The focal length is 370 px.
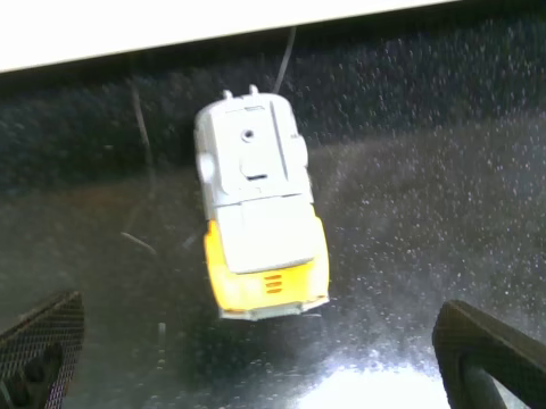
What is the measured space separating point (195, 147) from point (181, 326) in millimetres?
111

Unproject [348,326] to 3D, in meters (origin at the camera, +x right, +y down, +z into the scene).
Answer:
(0.042, 0.068, 0.210)

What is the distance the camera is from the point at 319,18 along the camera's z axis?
0.171m

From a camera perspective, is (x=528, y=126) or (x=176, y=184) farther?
(x=528, y=126)

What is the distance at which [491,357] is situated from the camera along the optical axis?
3.16 inches

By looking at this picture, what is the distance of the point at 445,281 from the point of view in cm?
22.0

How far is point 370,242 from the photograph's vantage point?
22.4 centimetres

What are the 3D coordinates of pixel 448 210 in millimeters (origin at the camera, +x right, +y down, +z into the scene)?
(105, 4, 231)

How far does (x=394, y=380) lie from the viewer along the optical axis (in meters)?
0.203

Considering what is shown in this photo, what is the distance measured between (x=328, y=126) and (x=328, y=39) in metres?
0.069

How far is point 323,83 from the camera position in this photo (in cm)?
25.2

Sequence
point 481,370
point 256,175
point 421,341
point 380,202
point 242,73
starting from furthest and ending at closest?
point 242,73, point 380,202, point 421,341, point 256,175, point 481,370

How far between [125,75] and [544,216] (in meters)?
0.281

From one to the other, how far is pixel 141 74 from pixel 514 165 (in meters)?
0.250

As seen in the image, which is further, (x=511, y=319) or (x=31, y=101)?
(x=31, y=101)

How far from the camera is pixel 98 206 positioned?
0.221m

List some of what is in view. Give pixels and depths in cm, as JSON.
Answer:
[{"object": "black table", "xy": [476, 170], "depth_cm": 24.0}]

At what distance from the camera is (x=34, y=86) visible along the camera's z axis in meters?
0.242
